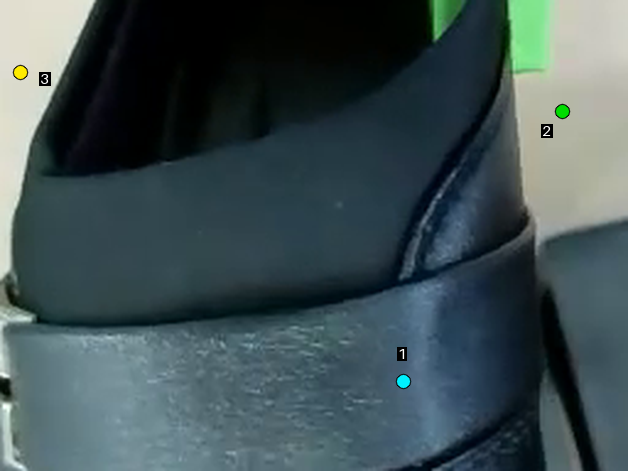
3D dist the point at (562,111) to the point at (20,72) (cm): 24.4
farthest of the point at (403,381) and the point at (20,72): point at (20,72)
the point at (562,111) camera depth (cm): 35.8
